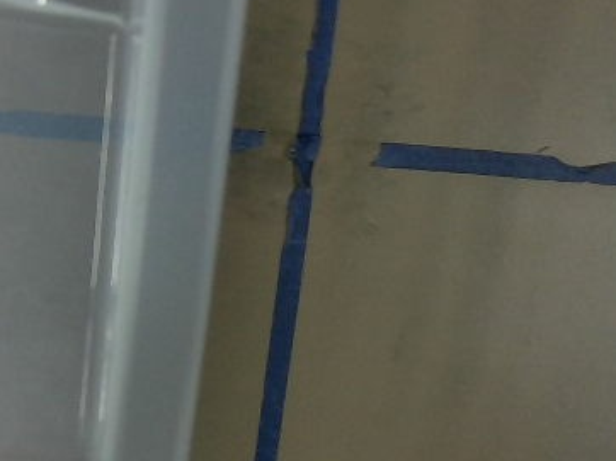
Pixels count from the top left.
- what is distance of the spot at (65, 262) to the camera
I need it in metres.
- The range from the camera to the spot at (65, 262) is 0.309 m.
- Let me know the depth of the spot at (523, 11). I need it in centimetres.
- Relative to the camera, the spot at (523, 11) sits at a depth of 30.2 cm.
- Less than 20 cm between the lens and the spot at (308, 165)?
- no
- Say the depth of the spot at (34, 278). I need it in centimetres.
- The depth of the spot at (34, 278) is 30.9 cm.
